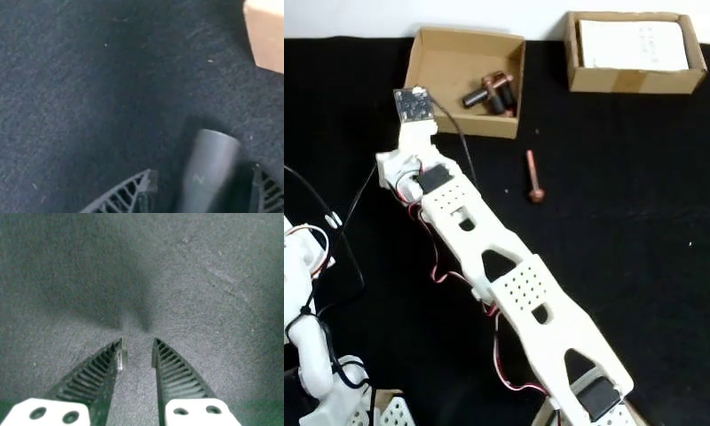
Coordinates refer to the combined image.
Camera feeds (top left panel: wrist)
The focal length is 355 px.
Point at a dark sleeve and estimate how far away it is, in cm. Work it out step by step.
Position in the image: (205, 184)
Opposite edges: (183, 178), (226, 191)
Size in pixels = sqrt((226 - 183)**2 + (191 - 178)**2) = 45 px
True size ~ 1.7 cm
Distance from the camera = focal length * true size / size in pixels = 355 * 1.7 / 45 = 13.4 cm
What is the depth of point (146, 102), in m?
0.17
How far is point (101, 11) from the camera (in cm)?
19.7
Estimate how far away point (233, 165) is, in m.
0.14
